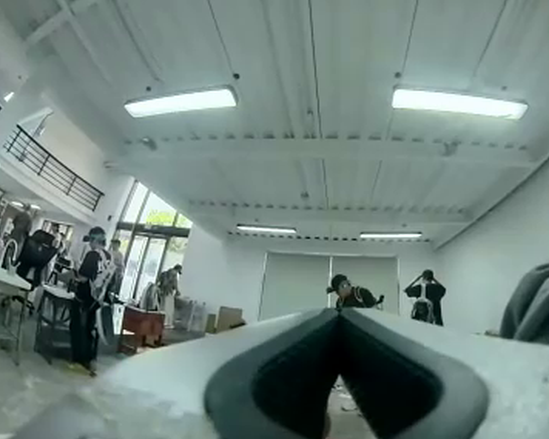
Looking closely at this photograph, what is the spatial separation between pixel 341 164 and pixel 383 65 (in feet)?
4.46

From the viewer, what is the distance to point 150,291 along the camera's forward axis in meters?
3.49

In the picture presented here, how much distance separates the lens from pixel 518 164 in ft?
5.21

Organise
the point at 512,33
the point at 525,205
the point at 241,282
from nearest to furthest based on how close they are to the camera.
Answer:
the point at 512,33 < the point at 525,205 < the point at 241,282

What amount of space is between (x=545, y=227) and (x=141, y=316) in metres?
5.39

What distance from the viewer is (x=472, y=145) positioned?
179.5 cm

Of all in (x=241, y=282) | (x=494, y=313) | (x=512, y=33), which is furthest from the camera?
(x=241, y=282)

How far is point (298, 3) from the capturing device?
1117mm

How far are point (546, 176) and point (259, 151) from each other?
3378mm

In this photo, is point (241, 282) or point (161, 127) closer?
point (161, 127)

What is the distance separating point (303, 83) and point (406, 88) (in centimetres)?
86.1

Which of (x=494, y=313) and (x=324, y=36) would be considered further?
(x=494, y=313)

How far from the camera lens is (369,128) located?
2.02 metres

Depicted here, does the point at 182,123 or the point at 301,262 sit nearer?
the point at 182,123

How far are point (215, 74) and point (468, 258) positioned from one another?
4627mm

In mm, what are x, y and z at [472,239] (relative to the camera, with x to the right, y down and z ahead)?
(3364, 458, 3106)

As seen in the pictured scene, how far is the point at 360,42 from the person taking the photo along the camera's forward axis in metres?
1.26

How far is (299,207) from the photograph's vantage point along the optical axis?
4.01 metres

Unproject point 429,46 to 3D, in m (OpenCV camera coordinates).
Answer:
(1.028, -1.211, 1.104)

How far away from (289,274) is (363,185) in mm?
3356

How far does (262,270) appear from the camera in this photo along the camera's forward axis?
5672 mm

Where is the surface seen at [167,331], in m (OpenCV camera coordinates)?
(-2.208, 2.261, 4.543)

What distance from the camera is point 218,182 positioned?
3688 mm
